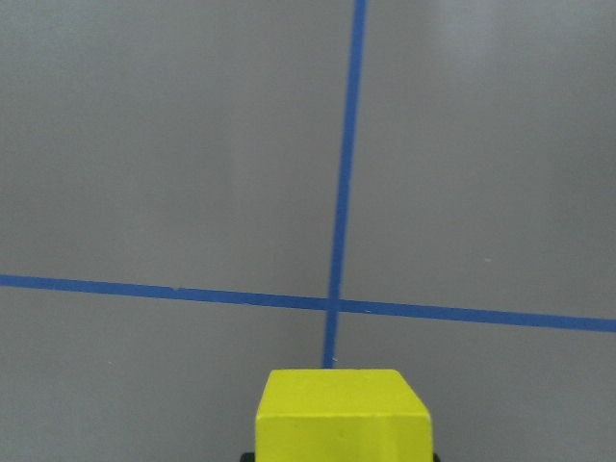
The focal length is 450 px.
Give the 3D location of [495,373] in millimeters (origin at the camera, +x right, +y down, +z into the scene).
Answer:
(151, 114, 361)

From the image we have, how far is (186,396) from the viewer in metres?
0.386

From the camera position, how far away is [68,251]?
1.292 feet

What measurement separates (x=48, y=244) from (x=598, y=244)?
1.515 ft

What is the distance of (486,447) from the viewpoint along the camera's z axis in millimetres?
363

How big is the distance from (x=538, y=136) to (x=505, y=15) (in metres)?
0.100

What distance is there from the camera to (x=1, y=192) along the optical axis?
399 mm

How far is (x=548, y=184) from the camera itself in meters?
0.355

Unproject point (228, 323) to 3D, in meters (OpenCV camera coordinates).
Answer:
(-0.068, 0.078, 0.382)

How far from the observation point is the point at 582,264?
355mm

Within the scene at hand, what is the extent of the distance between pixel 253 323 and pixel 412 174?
0.597 ft

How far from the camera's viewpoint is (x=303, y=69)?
371 millimetres

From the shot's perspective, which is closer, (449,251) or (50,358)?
(449,251)

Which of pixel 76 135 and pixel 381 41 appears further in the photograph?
pixel 76 135

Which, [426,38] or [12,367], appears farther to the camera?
[12,367]

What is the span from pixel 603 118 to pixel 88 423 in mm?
501

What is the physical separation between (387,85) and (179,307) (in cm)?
25.6

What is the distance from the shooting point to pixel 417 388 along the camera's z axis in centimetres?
36.8

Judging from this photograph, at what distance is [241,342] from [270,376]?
221 millimetres

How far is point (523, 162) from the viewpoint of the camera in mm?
357

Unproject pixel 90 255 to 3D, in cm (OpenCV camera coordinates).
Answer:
(-19.0, 2.0, 39.2)
